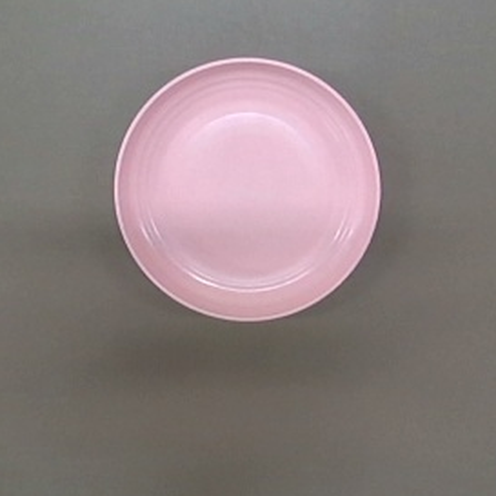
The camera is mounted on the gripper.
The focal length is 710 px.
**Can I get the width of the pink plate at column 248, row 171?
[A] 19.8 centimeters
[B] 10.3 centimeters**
A

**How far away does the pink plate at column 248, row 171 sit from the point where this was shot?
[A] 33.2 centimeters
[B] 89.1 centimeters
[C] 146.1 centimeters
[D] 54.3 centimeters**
D

